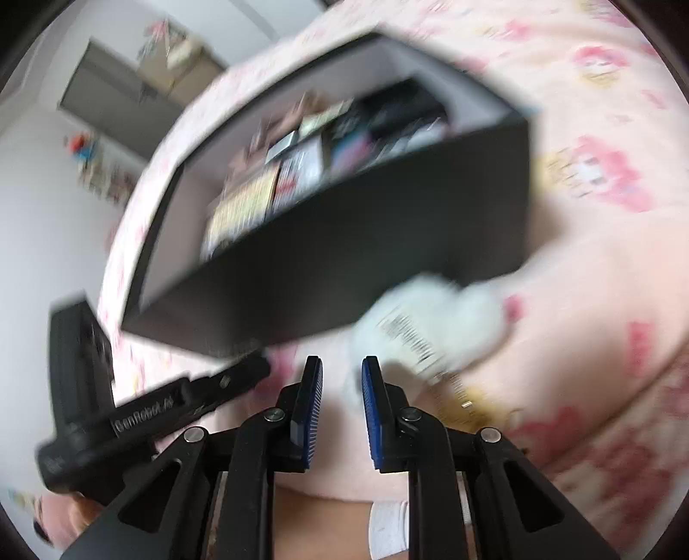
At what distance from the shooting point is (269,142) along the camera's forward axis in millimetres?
248

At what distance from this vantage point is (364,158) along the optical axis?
170 mm

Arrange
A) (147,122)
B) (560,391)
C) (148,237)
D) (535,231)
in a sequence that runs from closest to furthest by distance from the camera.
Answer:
(560,391) < (535,231) < (148,237) < (147,122)

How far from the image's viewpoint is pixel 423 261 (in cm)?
13.1

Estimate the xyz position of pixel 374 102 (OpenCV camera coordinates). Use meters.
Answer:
(0.030, -0.173, 0.192)

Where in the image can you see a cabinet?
(128, 99)

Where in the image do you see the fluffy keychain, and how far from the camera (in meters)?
(430, 327), 0.123 meters

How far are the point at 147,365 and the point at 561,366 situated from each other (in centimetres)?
49.4

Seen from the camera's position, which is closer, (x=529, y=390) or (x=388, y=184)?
(x=388, y=184)

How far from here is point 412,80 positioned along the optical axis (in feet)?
0.566

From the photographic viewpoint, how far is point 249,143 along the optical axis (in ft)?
0.909

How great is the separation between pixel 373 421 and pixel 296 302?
3.69 inches

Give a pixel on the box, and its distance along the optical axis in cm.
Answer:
(344, 258), 12.6 cm

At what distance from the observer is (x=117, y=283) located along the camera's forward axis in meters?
0.557

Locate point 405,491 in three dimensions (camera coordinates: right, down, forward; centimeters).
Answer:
(4.2, 12.7, 13.3)

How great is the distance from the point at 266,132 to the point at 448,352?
0.925 feet

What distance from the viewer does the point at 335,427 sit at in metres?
0.171

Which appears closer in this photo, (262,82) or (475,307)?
(475,307)

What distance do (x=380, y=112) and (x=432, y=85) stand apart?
0.168 feet

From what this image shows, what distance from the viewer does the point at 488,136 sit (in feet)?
0.227
